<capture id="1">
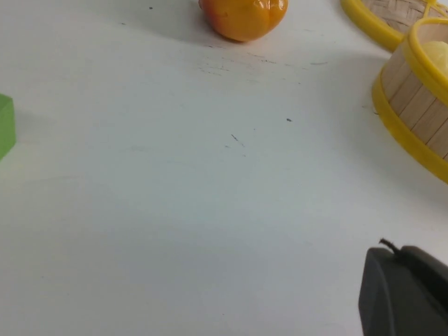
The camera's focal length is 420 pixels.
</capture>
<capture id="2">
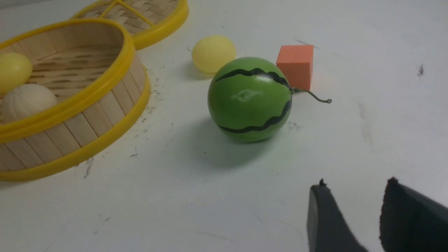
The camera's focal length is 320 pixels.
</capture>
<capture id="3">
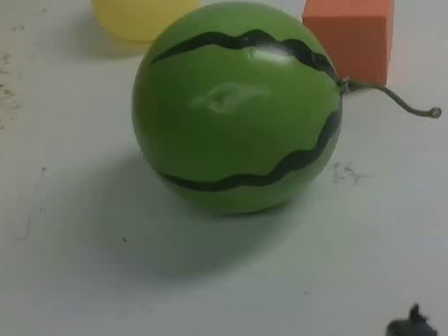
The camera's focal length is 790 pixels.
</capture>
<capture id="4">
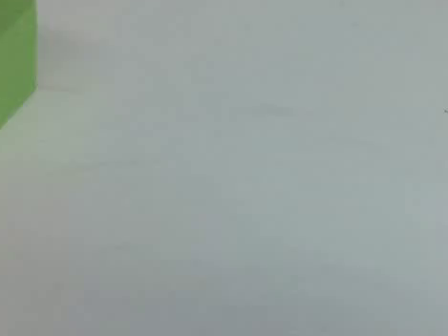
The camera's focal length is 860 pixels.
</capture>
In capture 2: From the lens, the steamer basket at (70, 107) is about 293 millimetres away.
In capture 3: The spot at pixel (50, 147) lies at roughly 352 millimetres from the camera.
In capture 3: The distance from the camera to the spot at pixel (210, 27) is 266 millimetres.
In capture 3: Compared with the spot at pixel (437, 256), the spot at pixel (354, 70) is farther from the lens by 70 millimetres.
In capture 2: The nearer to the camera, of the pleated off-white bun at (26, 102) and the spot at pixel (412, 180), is the spot at pixel (412, 180).
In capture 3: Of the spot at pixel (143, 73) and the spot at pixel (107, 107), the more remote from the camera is the spot at pixel (107, 107).
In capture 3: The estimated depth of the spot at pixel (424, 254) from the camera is 280 millimetres.
